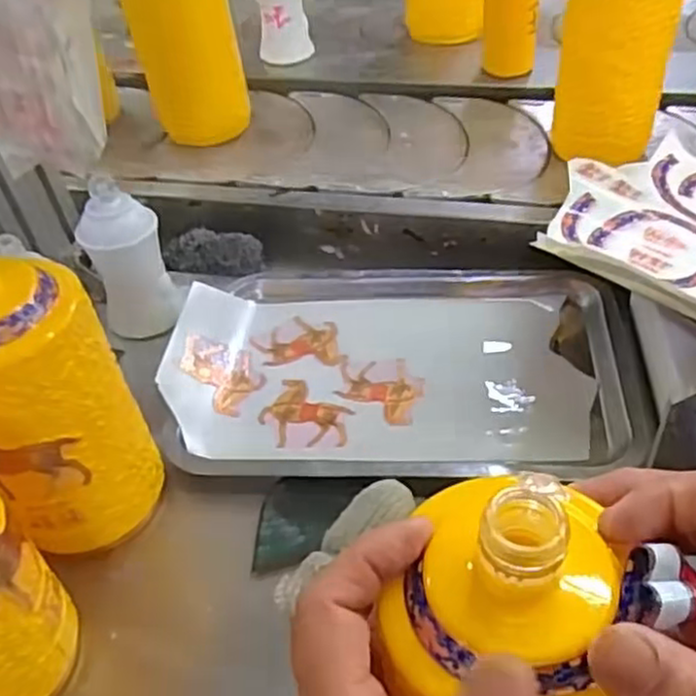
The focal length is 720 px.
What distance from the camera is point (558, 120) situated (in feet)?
2.111

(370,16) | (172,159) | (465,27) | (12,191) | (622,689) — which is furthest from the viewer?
(370,16)

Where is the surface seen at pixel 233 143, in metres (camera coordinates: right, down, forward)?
(-0.112, -0.201, 0.728)

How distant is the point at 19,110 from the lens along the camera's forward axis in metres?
0.439

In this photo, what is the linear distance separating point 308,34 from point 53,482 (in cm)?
60.0

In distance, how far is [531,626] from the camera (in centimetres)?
20.0

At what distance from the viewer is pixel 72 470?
381mm

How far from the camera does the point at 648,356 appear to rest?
494mm

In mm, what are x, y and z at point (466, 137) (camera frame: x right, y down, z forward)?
(114, -203, 698)

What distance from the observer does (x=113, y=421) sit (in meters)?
0.396

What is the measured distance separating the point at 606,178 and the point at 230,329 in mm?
310

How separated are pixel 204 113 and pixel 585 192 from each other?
1.205ft

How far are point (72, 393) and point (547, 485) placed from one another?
0.250 metres

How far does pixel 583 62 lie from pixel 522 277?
0.185 metres

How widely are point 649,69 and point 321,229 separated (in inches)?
11.73

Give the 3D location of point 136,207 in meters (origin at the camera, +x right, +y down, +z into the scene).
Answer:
(-0.150, -0.100, 0.530)

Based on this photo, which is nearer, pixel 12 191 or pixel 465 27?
pixel 12 191

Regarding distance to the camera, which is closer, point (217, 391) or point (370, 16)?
point (217, 391)

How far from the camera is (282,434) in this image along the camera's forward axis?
0.482 m

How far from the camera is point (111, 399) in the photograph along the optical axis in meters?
0.390

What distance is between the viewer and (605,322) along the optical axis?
0.514 metres

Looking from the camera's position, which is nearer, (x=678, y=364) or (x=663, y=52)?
(x=678, y=364)

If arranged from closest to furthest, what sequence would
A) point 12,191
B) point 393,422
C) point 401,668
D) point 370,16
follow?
point 401,668, point 393,422, point 12,191, point 370,16
